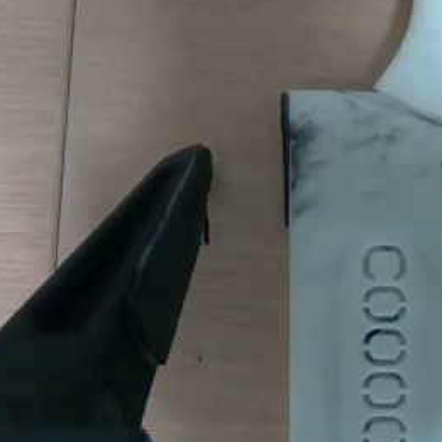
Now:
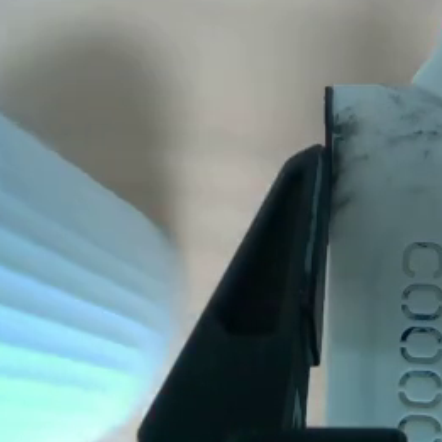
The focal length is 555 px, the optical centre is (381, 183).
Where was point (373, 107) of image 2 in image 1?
moved
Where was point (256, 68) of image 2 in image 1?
out of view
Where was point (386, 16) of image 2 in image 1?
out of view
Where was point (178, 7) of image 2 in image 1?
out of view
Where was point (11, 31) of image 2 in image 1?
out of view
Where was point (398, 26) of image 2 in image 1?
out of view
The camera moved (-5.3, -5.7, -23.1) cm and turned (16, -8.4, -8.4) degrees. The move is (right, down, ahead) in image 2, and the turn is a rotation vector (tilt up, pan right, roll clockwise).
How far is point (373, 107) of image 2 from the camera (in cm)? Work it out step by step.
In image 1: it moved, so can't triangulate
Depth by eye ≈ 13.1 cm
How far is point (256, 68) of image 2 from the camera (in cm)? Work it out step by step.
In image 1: out of view, so can't triangulate
Depth by eye ≈ 48.5 cm
